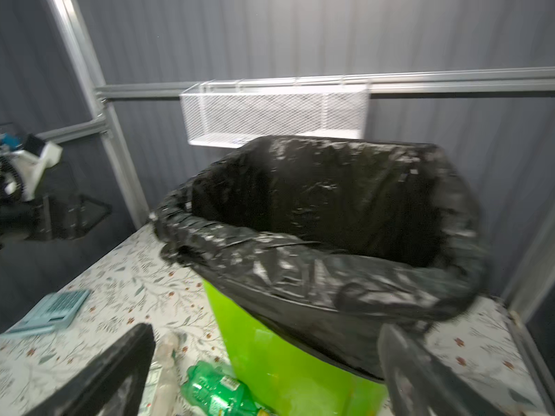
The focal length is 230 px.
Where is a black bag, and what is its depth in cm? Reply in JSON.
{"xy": [331, 231], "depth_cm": 47.7}
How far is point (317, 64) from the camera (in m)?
0.495
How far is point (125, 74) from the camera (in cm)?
69.4
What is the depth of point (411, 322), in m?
0.146
